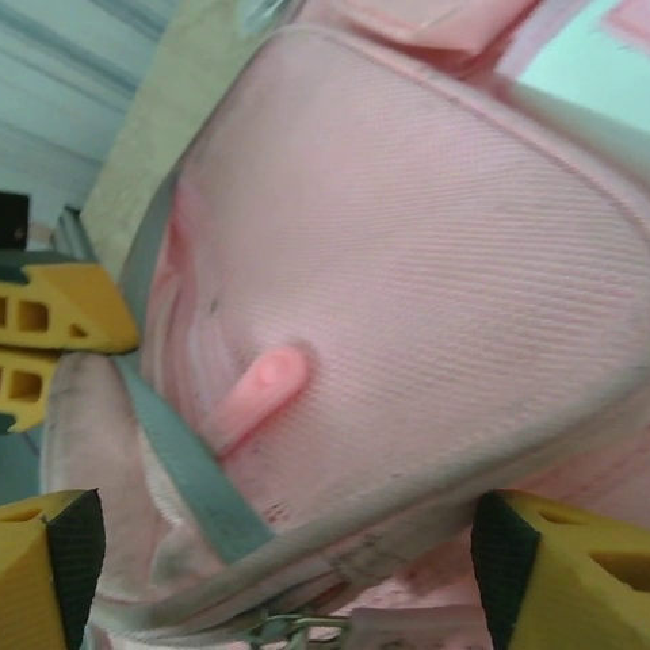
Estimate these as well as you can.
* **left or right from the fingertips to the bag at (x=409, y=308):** right
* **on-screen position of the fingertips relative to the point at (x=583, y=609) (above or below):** above
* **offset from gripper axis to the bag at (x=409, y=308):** right 2.7cm, up 2.2cm
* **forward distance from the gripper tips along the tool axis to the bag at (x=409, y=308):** 4.0cm
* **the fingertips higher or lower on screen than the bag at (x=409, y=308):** lower
